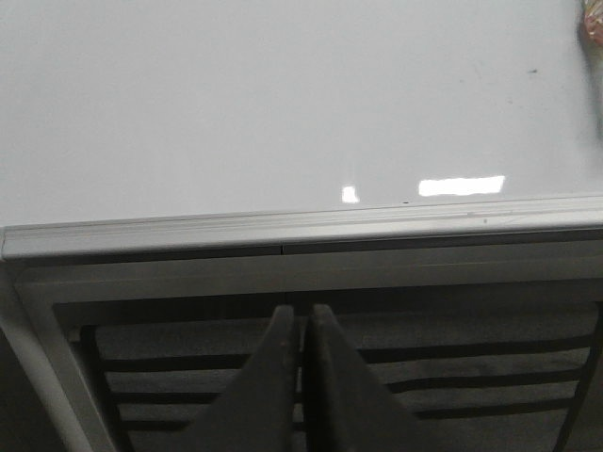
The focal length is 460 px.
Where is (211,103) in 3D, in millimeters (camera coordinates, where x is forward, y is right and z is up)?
(277, -54, 62)

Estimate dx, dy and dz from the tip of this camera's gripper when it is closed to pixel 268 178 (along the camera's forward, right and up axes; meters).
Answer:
(0.160, -0.019, 0.050)

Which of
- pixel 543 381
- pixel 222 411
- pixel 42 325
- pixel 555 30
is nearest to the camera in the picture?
pixel 222 411

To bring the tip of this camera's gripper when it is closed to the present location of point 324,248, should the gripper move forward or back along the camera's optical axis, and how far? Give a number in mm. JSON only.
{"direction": "forward", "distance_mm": 168}

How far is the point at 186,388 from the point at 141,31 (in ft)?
0.914

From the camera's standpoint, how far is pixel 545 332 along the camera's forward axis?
36.2cm

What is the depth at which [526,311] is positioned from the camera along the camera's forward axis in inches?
13.85

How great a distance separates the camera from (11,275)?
0.291 m

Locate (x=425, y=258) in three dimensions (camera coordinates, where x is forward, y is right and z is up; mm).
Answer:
(300, 80, -33)

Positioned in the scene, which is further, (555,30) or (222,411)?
(555,30)

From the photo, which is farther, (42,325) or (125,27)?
(42,325)

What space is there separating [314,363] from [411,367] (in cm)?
31.8

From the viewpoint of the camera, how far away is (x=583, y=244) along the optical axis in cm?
28.6

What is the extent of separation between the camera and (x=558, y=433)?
0.431 metres

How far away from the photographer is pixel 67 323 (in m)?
0.353

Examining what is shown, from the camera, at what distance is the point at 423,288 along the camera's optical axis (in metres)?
0.342

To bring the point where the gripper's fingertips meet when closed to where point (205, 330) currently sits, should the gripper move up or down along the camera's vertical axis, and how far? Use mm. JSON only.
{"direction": "down", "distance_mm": 63}

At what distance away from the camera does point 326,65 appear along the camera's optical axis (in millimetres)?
276

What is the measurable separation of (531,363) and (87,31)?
15.81 inches

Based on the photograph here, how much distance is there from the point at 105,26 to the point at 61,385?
28.3cm

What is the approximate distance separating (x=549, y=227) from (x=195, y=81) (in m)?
0.223

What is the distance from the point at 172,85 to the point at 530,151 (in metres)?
0.214

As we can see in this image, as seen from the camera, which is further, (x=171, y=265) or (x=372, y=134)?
(x=171, y=265)

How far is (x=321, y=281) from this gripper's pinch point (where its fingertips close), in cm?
20.1

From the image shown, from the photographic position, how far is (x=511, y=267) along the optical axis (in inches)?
12.18

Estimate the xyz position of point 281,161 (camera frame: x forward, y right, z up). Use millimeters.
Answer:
(276, -12, 27)

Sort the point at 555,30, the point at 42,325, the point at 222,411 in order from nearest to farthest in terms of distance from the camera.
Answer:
1. the point at 222,411
2. the point at 555,30
3. the point at 42,325
